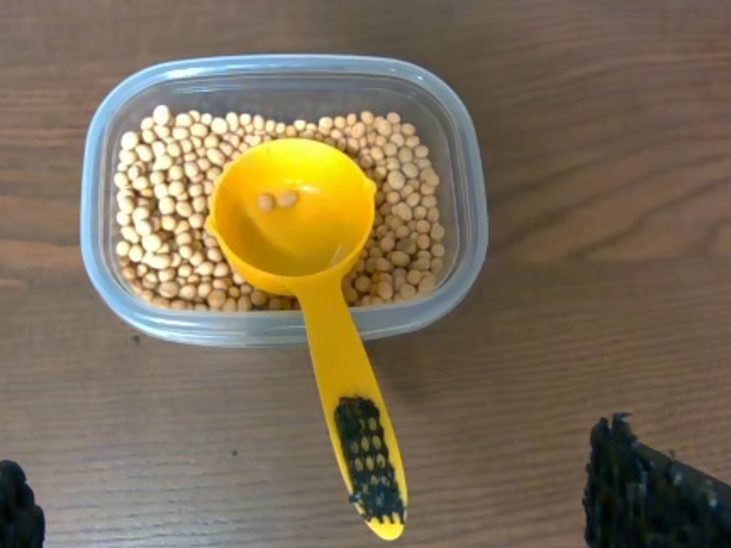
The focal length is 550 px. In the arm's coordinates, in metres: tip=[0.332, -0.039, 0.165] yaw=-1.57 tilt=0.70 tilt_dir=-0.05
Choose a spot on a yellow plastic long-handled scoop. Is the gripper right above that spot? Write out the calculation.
Yellow plastic long-handled scoop: pixel (290, 246)
Where the gripper would land: (276, 473)
Error right in the picture ≈ 0.004 m
Error up in the picture ≈ 0.096 m
Picture right, in the arm's axes = (cos(yaw), sin(yaw)) = (cos(-1.57), sin(-1.57)) = (0.001, -1.000)
Picture up, in the arm's axes = (-sin(yaw), cos(yaw)) = (1.000, 0.001)
Move = error right · picture right + error up · picture up = 0.004 · (0.001, -1.000) + 0.096 · (1.000, 0.001) = (0.096, -0.004) m
New position = tip + move = (0.332, -0.039) + (0.096, -0.004) = (0.428, -0.043) m
Distance to move = √(0.096² + (-0.004)²) = 0.096 m
Lined up (within 0.02 m)? 0.096 ≥ 0.02, so no
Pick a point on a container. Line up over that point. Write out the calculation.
Container: pixel (287, 87)
Where the gripper would land: (276, 473)
Error right in the picture ≈ 0.001 m
Error up in the picture ≈ 0.163 m
Picture right, in the arm's axes = (cos(yaw), sin(yaw)) = (cos(-1.57), sin(-1.57)) = (0.001, -1.000)
Picture up, in the arm's axes = (-sin(yaw), cos(yaw)) = (1.000, 0.001)
Move = error right · picture right + error up · picture up = 0.001 · (0.001, -1.000) + 0.163 · (1.000, 0.001) = (0.163, -0.001) m
New position = tip + move = (0.332, -0.039) + (0.163, -0.001) = (0.495, -0.040) m
Distance to move = √(0.163² + (-0.001)²) = 0.163 m
Lined up already (within 0.02 m)? 0.163 ≥ 0.02, so no
